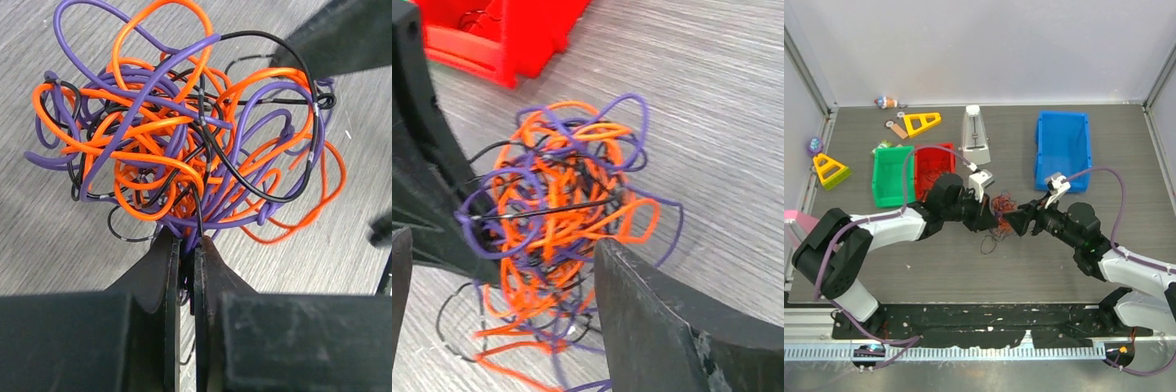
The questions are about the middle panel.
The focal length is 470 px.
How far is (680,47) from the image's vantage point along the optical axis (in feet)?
1.067

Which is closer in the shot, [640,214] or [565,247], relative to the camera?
[565,247]

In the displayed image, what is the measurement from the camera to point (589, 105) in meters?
0.328

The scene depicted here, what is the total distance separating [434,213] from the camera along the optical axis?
0.182m

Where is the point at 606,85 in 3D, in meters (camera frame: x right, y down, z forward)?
(0.012, -0.078, 0.332)

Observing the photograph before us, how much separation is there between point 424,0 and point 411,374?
282 mm

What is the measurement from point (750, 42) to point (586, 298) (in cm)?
19.0

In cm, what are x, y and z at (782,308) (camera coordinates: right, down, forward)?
(9.0, 5.3, 23.6)

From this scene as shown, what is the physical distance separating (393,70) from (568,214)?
0.087 meters

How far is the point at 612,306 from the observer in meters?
0.124

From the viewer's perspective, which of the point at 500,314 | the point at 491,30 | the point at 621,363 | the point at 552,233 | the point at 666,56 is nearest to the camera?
the point at 621,363

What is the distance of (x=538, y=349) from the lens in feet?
0.856

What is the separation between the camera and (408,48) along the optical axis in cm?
16.6

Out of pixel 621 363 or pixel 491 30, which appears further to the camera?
pixel 491 30

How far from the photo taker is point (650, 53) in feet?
1.090

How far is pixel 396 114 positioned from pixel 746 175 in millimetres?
191

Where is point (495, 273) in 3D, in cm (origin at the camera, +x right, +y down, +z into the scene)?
(-4.1, 3.4, 20.0)

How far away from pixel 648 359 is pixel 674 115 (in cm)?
22.8

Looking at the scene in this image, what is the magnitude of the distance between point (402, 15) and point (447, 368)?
0.205 meters

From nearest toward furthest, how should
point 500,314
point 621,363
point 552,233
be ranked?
point 621,363 < point 552,233 < point 500,314

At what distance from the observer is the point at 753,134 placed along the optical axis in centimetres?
28.1

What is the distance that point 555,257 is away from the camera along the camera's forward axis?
190 mm
